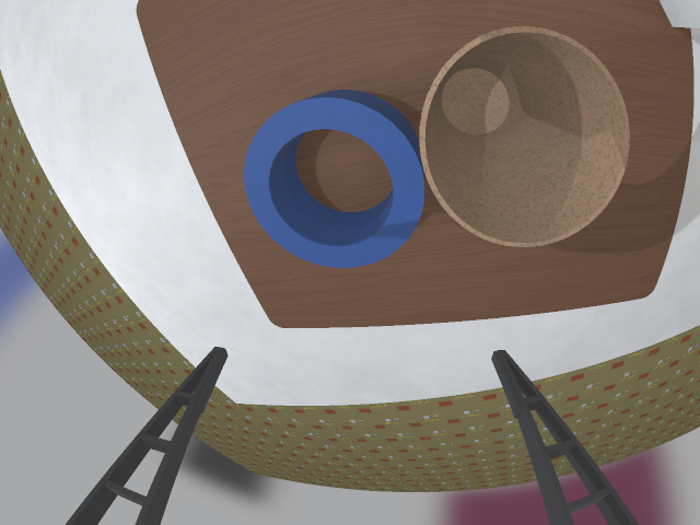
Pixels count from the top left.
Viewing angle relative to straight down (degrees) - 39°
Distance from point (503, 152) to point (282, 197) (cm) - 14.2 cm
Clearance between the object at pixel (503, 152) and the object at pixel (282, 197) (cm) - 1.5 cm
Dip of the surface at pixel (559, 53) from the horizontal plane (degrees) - 84°
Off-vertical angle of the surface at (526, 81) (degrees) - 8°
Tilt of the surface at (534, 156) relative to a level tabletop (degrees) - 83°
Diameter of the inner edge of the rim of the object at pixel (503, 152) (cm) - 7.2 cm
